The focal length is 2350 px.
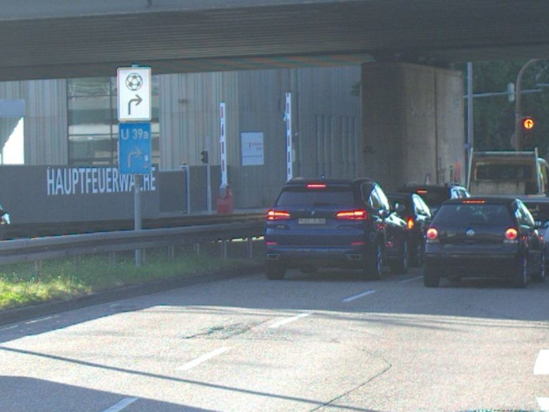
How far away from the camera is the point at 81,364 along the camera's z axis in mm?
21554

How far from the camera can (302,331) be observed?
26.3 meters

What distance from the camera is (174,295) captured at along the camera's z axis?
1309 inches

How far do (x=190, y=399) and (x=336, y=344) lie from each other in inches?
253

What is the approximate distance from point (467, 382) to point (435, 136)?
45.2 m

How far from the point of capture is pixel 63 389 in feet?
61.7

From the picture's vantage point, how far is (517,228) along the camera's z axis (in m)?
37.0

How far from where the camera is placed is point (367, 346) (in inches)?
955

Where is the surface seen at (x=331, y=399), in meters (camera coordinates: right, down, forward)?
(0.45, 1.52, 18.55)

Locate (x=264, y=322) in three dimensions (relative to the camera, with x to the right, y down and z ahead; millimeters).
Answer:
(-113, 1357, 27609)

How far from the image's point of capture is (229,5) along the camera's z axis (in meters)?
45.5

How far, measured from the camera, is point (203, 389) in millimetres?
18990

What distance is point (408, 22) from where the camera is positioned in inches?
2064

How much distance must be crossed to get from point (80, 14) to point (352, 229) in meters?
10.3

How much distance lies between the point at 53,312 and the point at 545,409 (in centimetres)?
1208

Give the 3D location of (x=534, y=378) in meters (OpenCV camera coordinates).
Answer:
(2.29, 1.51, 20.81)
